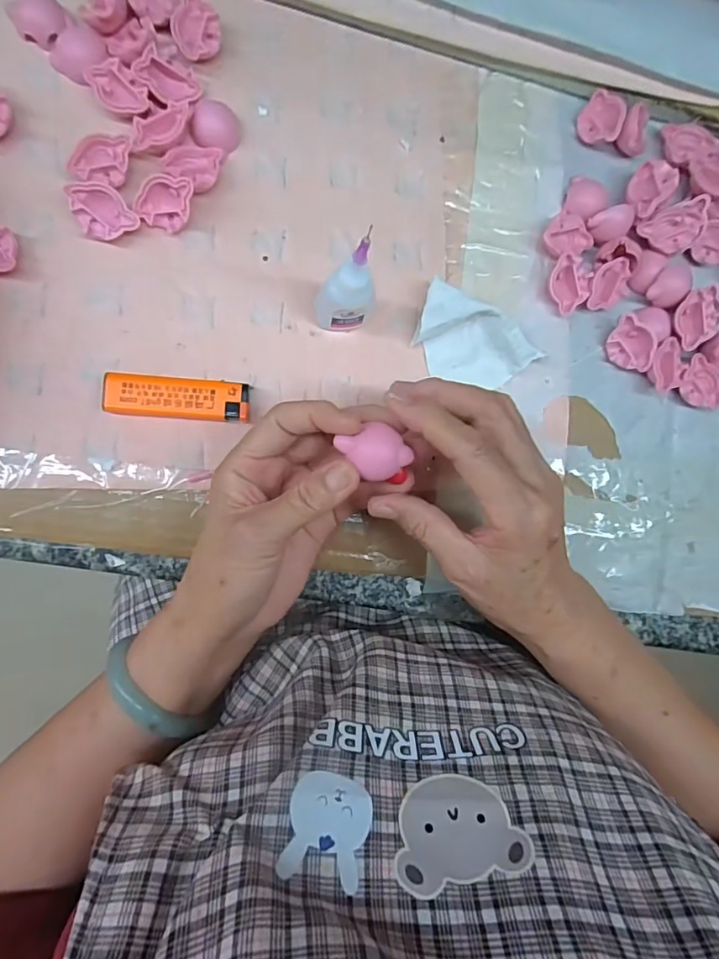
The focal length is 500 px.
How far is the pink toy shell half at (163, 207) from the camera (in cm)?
29.2
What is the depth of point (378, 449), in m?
0.237
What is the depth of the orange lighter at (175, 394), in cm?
29.3
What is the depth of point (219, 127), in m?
0.297
